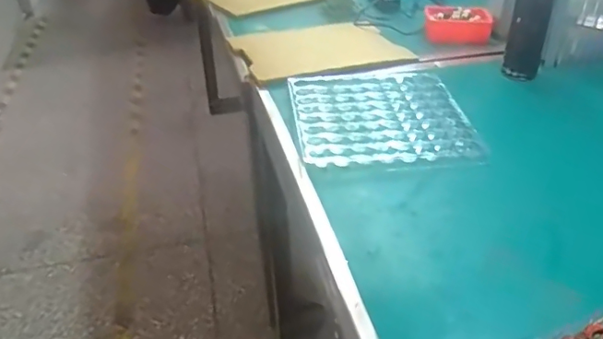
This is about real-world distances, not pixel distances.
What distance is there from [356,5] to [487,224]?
85.6cm

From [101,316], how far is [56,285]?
19.7 cm

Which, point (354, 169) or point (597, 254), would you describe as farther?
point (354, 169)

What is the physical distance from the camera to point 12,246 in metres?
1.74

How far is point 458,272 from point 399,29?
82.4cm

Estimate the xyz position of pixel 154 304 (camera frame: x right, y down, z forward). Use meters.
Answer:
(-0.387, 0.363, 1.523)

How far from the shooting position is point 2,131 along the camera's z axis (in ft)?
7.61

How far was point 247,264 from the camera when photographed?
5.260 ft

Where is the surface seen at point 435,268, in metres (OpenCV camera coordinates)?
(0.154, 0.113, 0.598)

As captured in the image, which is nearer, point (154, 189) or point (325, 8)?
point (325, 8)

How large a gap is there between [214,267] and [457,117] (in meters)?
0.97

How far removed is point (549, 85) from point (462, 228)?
512 millimetres

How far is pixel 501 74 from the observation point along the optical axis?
3.416ft

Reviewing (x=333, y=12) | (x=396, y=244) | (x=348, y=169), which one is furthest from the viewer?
(x=333, y=12)

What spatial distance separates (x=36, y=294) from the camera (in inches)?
62.28

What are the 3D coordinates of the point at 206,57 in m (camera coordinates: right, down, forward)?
(-0.396, -0.485, 2.400)

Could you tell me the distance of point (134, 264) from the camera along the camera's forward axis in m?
1.67

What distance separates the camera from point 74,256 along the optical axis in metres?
1.71

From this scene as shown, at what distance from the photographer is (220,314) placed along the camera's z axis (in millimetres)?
1490

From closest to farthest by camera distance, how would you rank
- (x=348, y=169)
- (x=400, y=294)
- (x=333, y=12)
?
1. (x=400, y=294)
2. (x=348, y=169)
3. (x=333, y=12)

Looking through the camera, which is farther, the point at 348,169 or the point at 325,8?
the point at 325,8

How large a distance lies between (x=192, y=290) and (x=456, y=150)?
0.99 metres

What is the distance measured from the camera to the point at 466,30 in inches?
46.65
